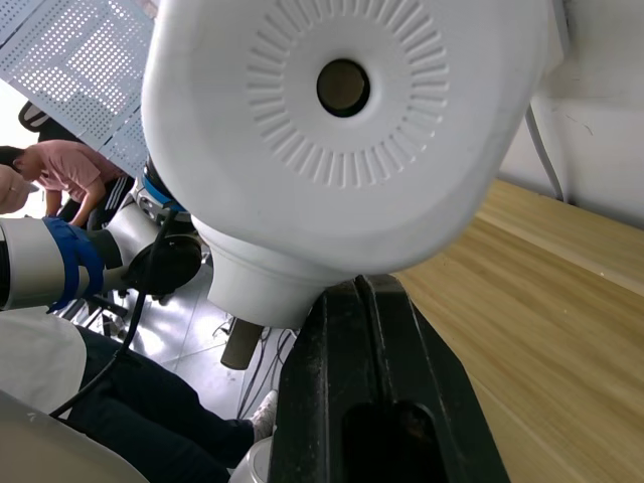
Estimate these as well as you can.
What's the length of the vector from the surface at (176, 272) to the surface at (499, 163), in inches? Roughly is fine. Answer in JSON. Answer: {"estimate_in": 13}
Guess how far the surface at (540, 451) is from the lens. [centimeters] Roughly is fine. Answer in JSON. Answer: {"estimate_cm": 28}
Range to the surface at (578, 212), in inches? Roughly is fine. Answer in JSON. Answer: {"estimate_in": 15}
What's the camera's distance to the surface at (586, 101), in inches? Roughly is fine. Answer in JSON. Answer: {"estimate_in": 11}
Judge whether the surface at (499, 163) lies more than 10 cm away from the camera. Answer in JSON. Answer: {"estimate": false}
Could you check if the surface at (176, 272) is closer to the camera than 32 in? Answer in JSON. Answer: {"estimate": true}
